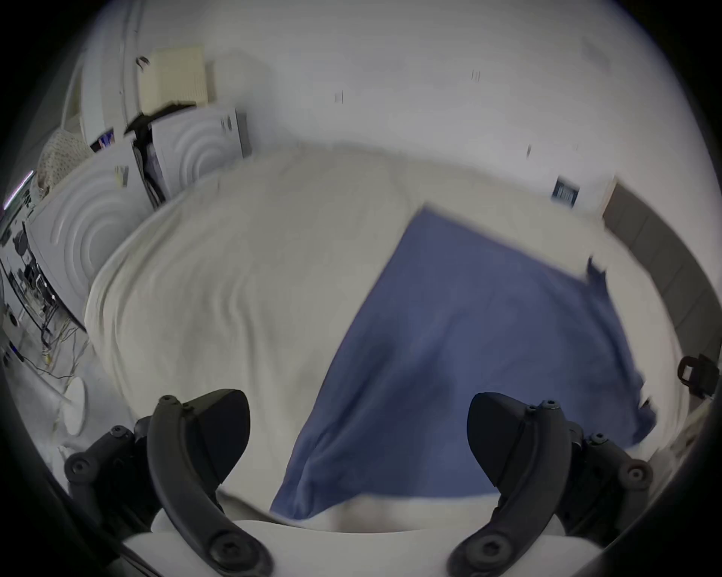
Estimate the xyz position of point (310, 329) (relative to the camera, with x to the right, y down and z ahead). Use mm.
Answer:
(-59, 46, 242)

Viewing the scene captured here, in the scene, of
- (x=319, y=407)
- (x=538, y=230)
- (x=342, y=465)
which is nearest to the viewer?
(x=342, y=465)

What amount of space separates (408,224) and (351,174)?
1.018 ft

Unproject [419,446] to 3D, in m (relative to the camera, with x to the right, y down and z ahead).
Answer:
(0.055, 0.148, 0.162)

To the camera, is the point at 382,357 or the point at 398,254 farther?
the point at 398,254

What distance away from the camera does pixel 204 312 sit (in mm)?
245

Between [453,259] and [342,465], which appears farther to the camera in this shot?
[453,259]

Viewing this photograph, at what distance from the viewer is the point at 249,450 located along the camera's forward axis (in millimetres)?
149

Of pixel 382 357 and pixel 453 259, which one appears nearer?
pixel 382 357

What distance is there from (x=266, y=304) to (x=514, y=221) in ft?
1.980

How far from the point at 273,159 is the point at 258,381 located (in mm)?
900

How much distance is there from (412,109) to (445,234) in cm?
84.7

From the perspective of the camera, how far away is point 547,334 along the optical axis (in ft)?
0.785

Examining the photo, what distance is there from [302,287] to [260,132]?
132.2cm

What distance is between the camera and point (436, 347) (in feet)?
0.754

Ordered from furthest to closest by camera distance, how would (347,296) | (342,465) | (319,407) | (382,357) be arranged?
(347,296), (382,357), (319,407), (342,465)

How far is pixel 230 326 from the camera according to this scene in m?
0.234

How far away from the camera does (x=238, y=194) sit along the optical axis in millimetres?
503

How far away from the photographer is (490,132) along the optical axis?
717 millimetres

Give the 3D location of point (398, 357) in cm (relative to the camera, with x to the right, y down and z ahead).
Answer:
(4.0, 7.3, 22.1)

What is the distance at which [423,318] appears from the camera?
0.834 ft

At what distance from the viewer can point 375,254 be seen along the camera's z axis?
0.329 meters

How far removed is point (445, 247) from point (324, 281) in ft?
0.701
